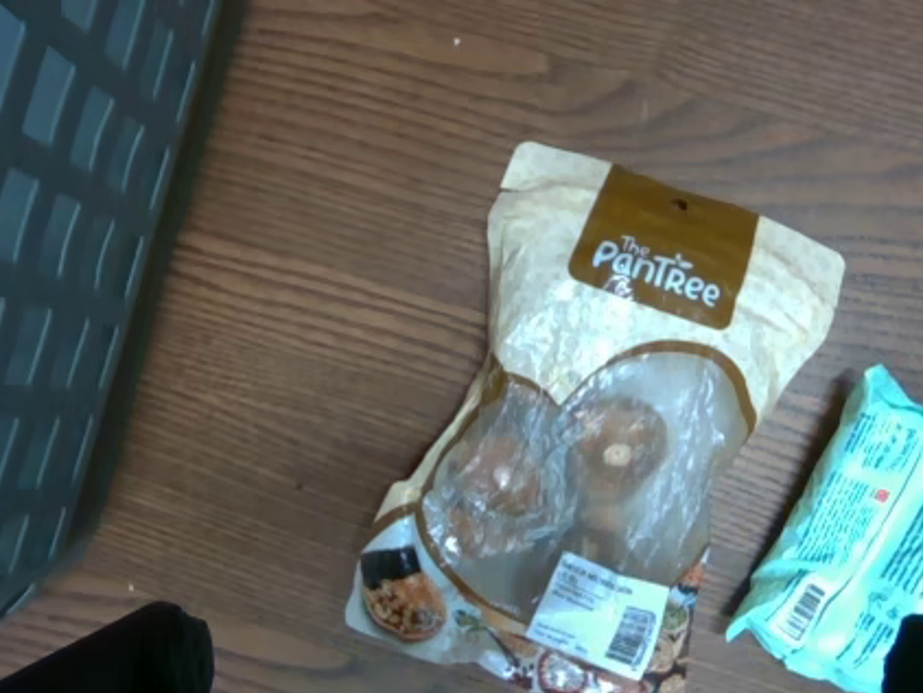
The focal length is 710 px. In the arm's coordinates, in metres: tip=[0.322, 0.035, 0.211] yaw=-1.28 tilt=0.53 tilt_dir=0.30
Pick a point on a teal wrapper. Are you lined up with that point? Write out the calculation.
Teal wrapper: pixel (919, 477)
Spot straight below the gripper: (539, 516)
Gap right in the picture: about 0.151 m
Gap up in the picture: about 0.017 m
Picture right, in the arm's axes = (cos(yaw), sin(yaw)) = (cos(-1.28), sin(-1.28)) = (0.287, -0.958)
Picture up, in the arm's axes = (-sin(yaw), cos(yaw)) = (0.958, 0.287)
Move = gap right * picture right + gap up * picture up = 0.151 * (0.287, -0.958) + 0.017 * (0.958, 0.287) = (0.060, -0.140) m
New position = tip + move = (0.322, 0.035) + (0.060, -0.140) = (0.382, -0.105) m
Distance to move = sqrt(0.060^2 + (-0.140)^2) = 0.152 m
Lined up (within 0.02 m)? 0.152 >= 0.02, so no
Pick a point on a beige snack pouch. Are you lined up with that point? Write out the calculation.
Beige snack pouch: pixel (530, 571)
Spot straight below the gripper: (539, 516)
Gap right in the picture: about -0.003 m
Gap up in the picture: about -0.021 m
Picture right, in the arm's axes = (cos(yaw), sin(yaw)) = (cos(-1.28), sin(-1.28)) = (0.287, -0.958)
Picture up, in the arm's axes = (-sin(yaw), cos(yaw)) = (0.958, 0.287)
Move = gap right * picture right + gap up * picture up = -0.003 * (0.287, -0.958) + (-0.021) * (0.958, 0.287) = (-0.021, -0.003) m
New position = tip + move = (0.322, 0.035) + (-0.021, -0.003) = (0.301, 0.032) m
Distance to move = sqrt((-0.021)^2 + (-0.003)^2) = 0.021 m
Lined up (within 0.02 m)? 0.021 >= 0.02, so no
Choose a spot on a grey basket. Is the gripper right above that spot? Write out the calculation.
Grey basket: pixel (25, 101)
Spot straight below the gripper: (539, 516)
Gap right in the picture: about -0.142 m
Gap up in the picture: about 0.120 m
Picture right, in the arm's axes = (cos(yaw), sin(yaw)) = (cos(-1.28), sin(-1.28)) = (0.287, -0.958)
Picture up, in the arm's axes = (-sin(yaw), cos(yaw)) = (0.958, 0.287)
Move = gap right * picture right + gap up * picture up = -0.142 * (0.287, -0.958) + 0.120 * (0.958, 0.287) = (0.074, 0.170) m
New position = tip + move = (0.322, 0.035) + (0.074, 0.170) = (0.396, 0.205) m
Distance to move = sqrt(0.074^2 + 0.170^2) = 0.185 m
Lined up (within 0.02 m)? 0.185 >= 0.02, so no
